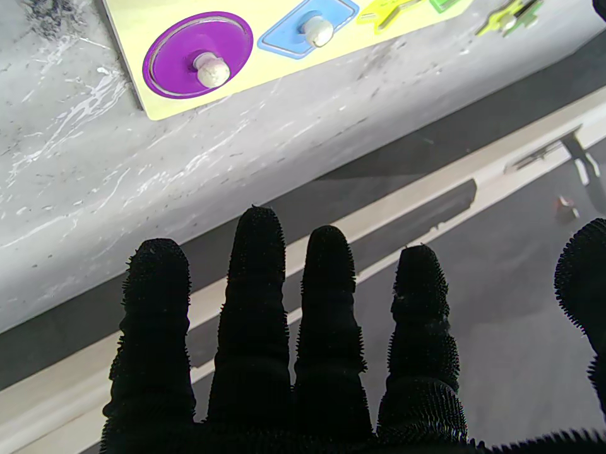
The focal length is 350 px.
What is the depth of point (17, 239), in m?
0.213
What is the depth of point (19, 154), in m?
0.148
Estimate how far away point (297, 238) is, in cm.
51.9
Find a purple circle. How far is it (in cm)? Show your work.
Position in the image: (214, 32)
Endpoints: (145, 81), (250, 29)
Apparent size = √((250 - 145)² + (81 - 29)²) = 117 px
Real size ≈ 4.9 cm
Distance from the camera = focal length × real size / apparent size = 350 × 4.9 / 117 = 14.7 cm
